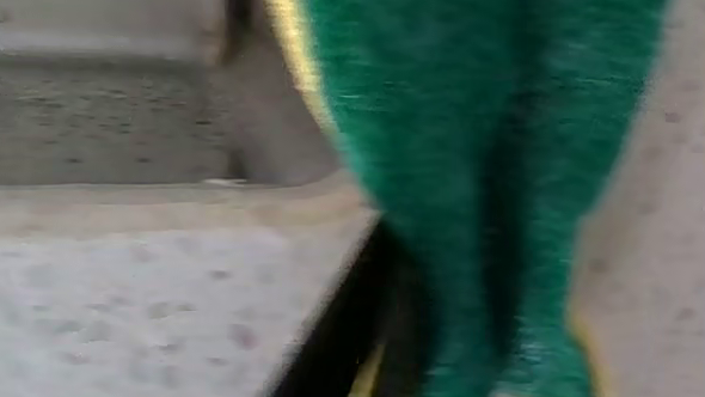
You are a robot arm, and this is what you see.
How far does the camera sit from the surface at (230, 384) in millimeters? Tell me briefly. 117 millimeters or so.
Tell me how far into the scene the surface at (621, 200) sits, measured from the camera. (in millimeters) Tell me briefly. Estimated at 128 millimeters.
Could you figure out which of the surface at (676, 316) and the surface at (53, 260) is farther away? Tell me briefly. The surface at (676, 316), I'd say.
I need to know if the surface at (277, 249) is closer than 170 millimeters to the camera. Yes.
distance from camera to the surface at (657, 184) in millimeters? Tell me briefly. About 127 millimeters.
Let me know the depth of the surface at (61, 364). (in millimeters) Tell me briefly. It's about 112 millimeters away.
